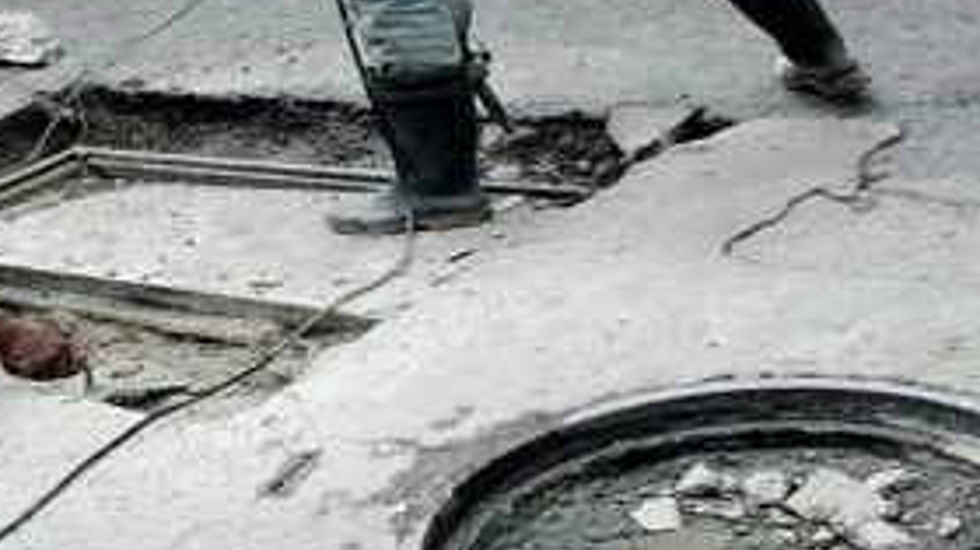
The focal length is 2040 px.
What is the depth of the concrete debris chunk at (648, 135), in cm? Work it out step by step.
Opposite edges: (604, 124), (705, 115)
True size ≈ 24.1 cm
Size in pixels = √((705 - 604)² + (124 - 115)²) = 101 px
Distance = focal length × true size / size in pixels = 2040 × 24.1 / 101 = 486.8 cm
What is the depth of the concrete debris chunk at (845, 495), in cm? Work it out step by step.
Opposite edges: (785, 506), (892, 506)
True size ≈ 17.1 cm
Size in pixels = 892 - 785 = 107 px
Distance = focal length × true size / size in pixels = 2040 × 17.1 / 107 = 326.0 cm
